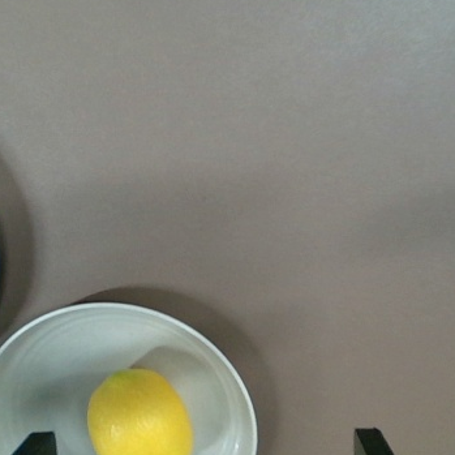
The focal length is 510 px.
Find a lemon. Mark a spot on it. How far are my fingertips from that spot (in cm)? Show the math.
Where the fingertips would meet: at (207, 437), depth ≈ 16.4 cm
Lemon: at (140, 428), depth ≈ 30.0 cm
Forward = object depth − fingertip depth = 30.0 − 16.4 = 13.6 cm
Right of the fingertips ≈ -4.9 cm
Down from the fingertips ≈ 4.4 cm
Total distance = √(forward² + right² + down²) = √(13.6² + (-4.9)² + 4.4²) = 15.1 cm
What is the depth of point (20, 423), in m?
0.360
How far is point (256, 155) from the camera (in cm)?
32.2
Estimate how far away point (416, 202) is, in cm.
32.7
